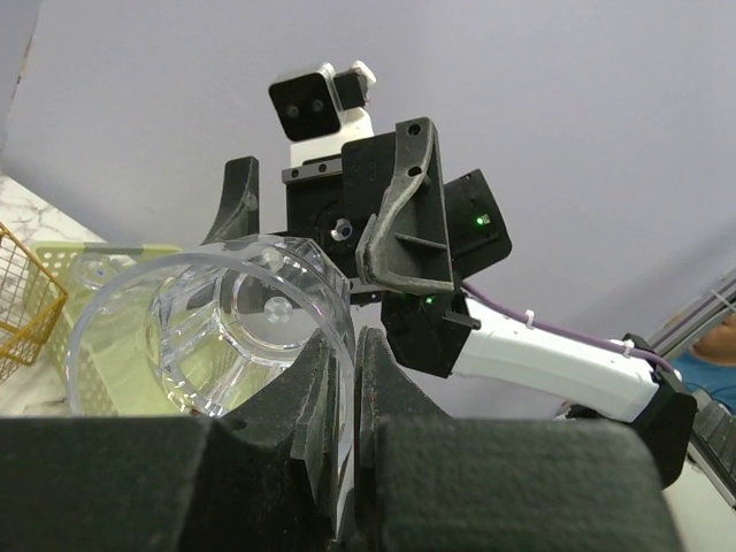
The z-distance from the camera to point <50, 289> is 50 centimeters.
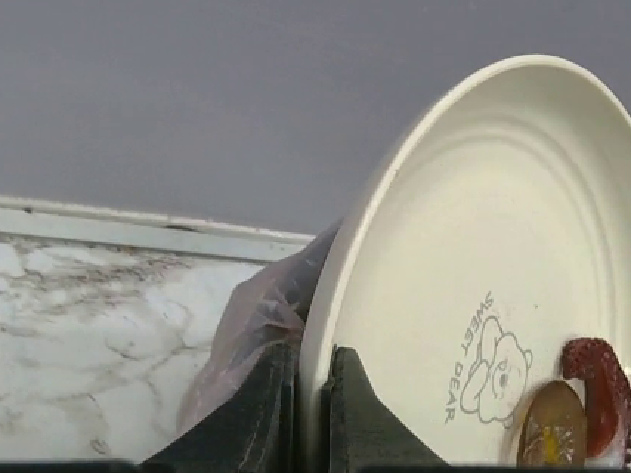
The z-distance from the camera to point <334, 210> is 51 centimeters.
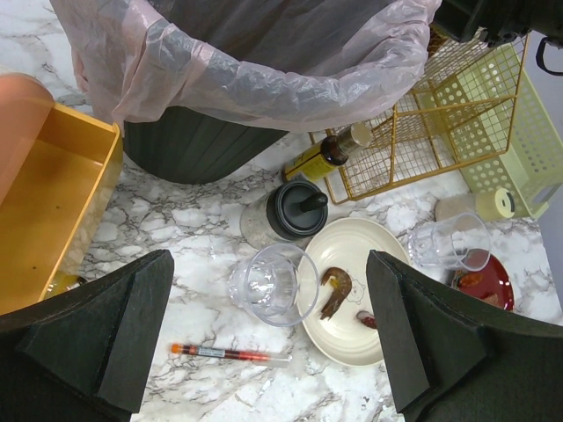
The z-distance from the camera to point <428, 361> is 9 centimeters.
